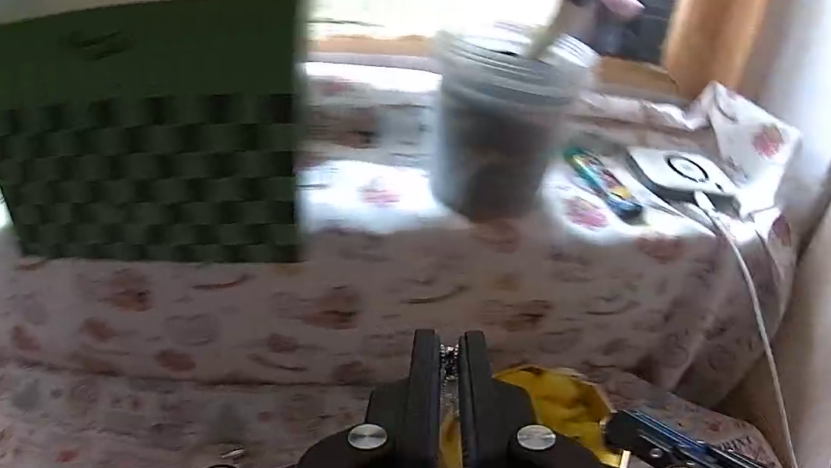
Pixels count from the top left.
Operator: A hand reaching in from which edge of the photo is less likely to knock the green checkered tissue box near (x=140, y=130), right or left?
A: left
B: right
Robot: B
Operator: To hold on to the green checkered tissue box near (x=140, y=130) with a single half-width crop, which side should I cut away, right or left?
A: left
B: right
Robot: B
